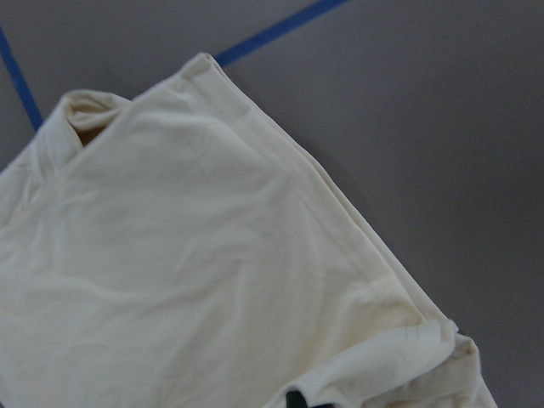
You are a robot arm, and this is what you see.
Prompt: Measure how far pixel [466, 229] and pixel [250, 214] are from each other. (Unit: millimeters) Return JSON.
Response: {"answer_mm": 149}

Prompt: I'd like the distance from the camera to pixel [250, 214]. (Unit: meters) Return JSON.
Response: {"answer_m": 0.276}

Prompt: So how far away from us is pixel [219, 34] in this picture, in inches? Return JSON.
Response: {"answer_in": 11.2}

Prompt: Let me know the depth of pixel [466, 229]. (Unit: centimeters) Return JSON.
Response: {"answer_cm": 26.9}

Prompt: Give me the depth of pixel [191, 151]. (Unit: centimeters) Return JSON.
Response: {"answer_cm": 27.9}

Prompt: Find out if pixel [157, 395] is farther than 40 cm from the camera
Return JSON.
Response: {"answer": false}

